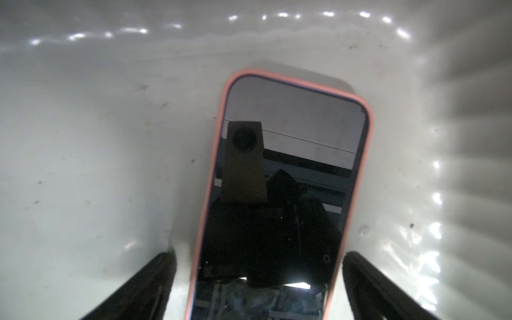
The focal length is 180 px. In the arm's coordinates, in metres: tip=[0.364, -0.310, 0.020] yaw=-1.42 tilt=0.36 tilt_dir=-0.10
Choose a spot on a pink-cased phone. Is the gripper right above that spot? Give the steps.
Pink-cased phone: at (294, 81)
Going straight down, the gripper lands at: (255, 261)
Error right in the image ≈ 0.019 m
Error up in the image ≈ 0.085 m
Image right, in the arm's axes = (cos(yaw), sin(yaw)) = (cos(-1.42), sin(-1.42)) = (0.150, -0.989)
Image up, in the arm's axes = (-sin(yaw), cos(yaw)) = (0.989, 0.150)
Move = error right × image right + error up × image up = 0.019 × (0.150, -0.989) + 0.085 × (0.989, 0.150) = (0.087, -0.006) m
Target = tip + move = (0.364, -0.310) + (0.087, -0.006) = (0.451, -0.316) m
Length of the move = √(0.087² + (-0.006)²) = 0.087 m
Lined up (within 0.02 m)? 0.087 ≥ 0.02, so no
